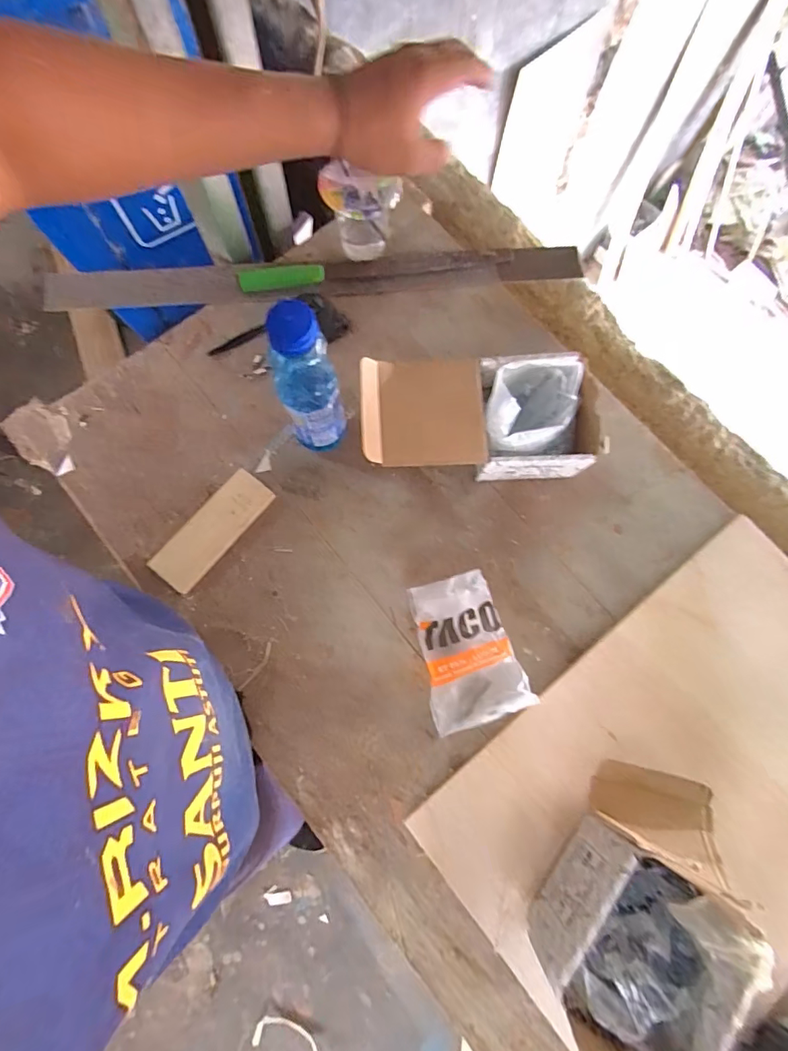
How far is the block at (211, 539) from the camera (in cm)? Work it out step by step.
Edges: (260, 481), (165, 583)
True size ≈ 16.1 cm
Apparent size = sqrt((260 - 165)^2 + (583 - 481)^2) = 139 px
Focal length ≈ 460 px
Distance from the camera = focal length * true size / apparent size = 460 * 16.1 / 139 = 53.3 cm
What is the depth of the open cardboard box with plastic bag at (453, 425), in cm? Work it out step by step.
Edges: (360, 422), (600, 418)
True size ≈ 27.4 cm
Apparent size = sqrt((600 - 360)^2 + (422 - 418)^2) = 240 px
Distance from the camera = focal length * true size / apparent size = 460 * 27.4 / 240 = 52.5 cm
